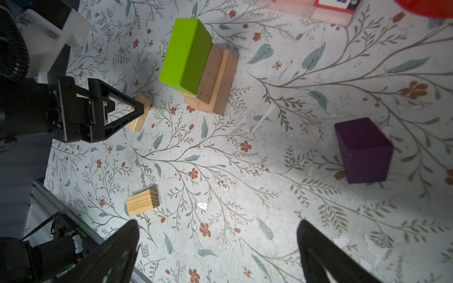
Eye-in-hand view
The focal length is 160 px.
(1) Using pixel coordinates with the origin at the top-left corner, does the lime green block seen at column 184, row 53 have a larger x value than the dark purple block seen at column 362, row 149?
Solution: No
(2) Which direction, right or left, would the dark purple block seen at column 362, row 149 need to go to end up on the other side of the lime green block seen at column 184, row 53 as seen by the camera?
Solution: Left
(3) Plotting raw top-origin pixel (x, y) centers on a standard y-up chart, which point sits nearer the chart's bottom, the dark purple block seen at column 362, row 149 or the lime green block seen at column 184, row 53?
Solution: The lime green block
